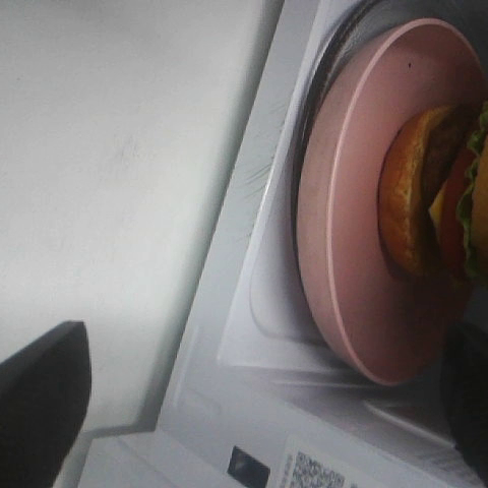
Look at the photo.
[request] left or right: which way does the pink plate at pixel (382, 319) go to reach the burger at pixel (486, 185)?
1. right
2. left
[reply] 1
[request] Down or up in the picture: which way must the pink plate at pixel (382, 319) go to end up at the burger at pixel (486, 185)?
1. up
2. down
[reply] 1
